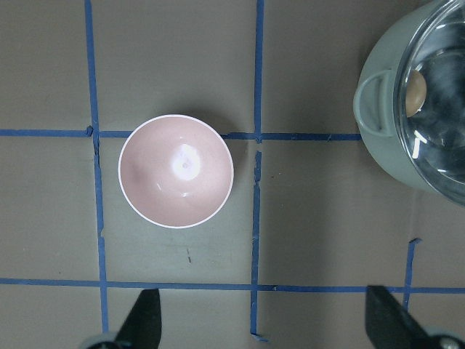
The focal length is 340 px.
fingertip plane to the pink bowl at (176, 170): 339 mm
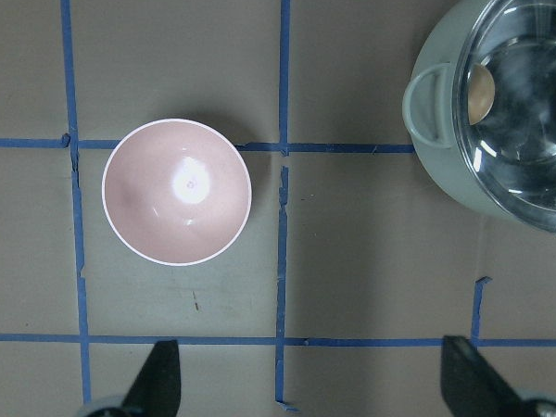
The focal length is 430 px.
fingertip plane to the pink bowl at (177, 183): 333 mm
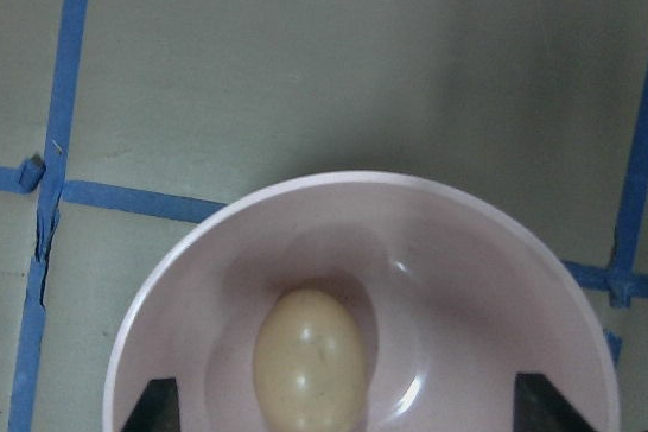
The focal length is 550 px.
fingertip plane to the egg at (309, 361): 29 mm
